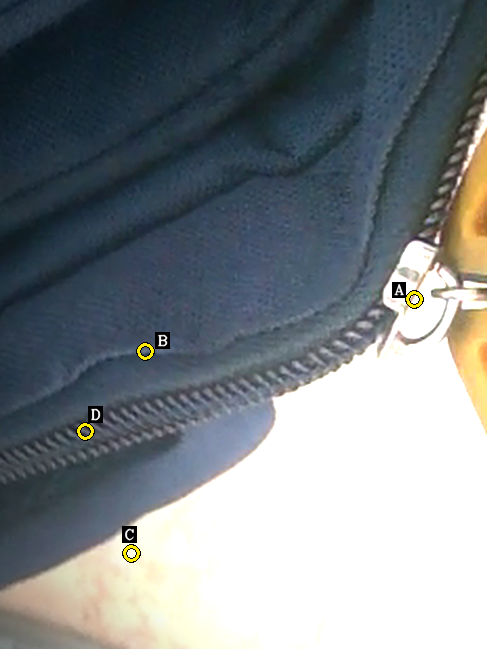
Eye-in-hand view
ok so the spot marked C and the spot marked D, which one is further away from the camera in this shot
the spot marked C

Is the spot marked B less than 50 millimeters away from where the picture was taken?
nope

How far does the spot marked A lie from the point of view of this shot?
approx. 88 millimeters

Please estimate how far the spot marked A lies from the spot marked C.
approx. 177 millimeters

